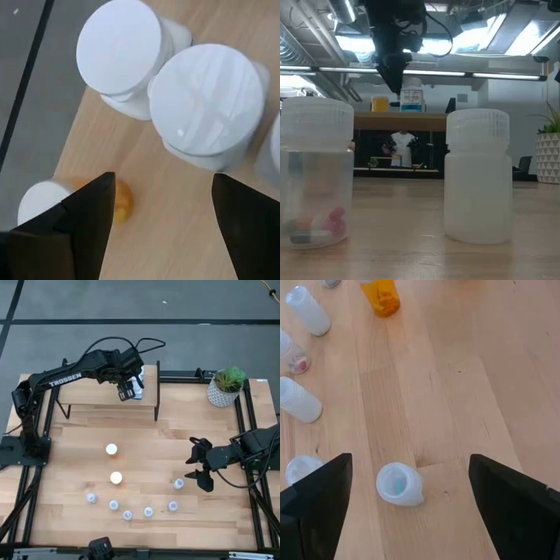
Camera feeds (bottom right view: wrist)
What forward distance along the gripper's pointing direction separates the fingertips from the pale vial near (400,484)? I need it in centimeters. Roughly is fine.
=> 7
